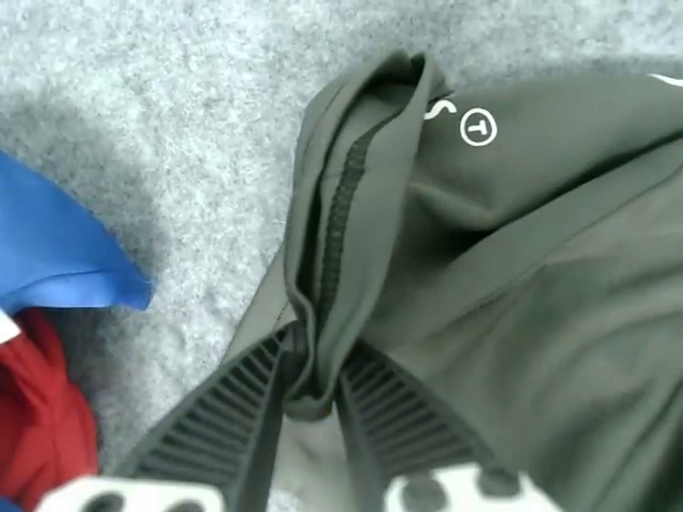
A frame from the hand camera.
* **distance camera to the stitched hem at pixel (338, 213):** 5.1 in
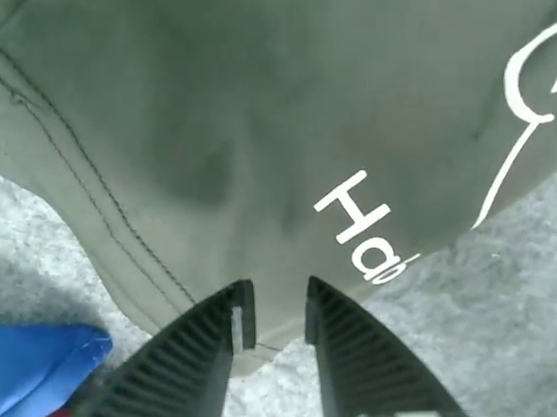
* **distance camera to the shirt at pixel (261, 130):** 5.8 in
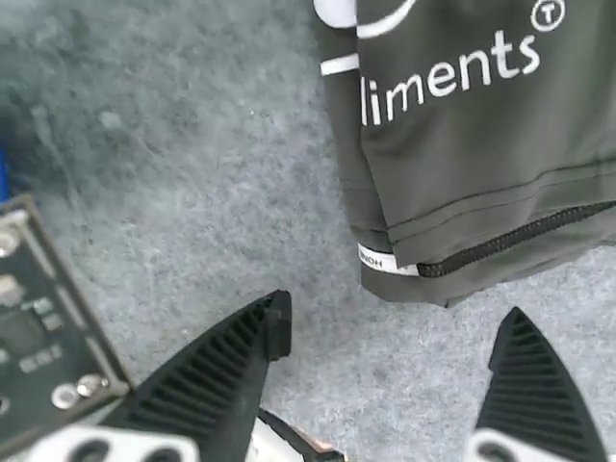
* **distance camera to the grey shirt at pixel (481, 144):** 7.3 in
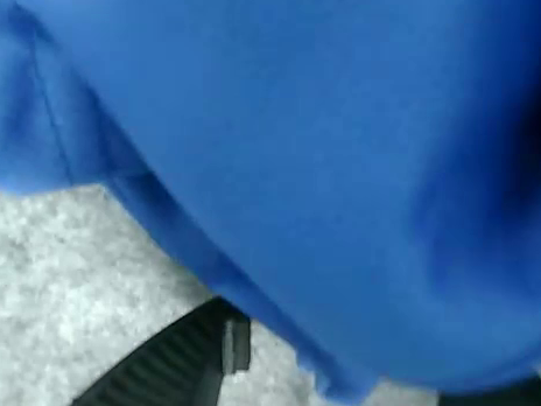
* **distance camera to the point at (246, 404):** 5.2 in
